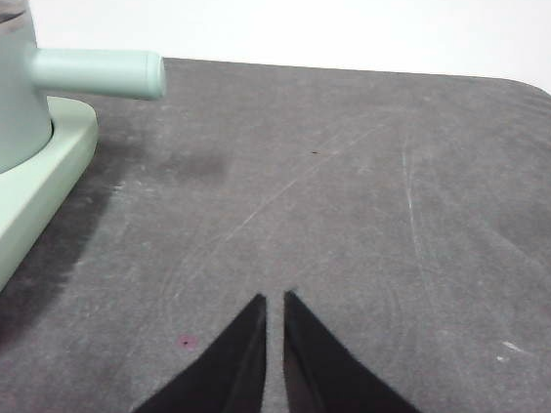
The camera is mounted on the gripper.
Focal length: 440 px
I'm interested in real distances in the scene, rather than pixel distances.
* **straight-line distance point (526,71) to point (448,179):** 39.5cm.
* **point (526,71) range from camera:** 70.0cm.
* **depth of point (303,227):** 35.1cm.
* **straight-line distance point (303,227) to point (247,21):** 44.4cm.
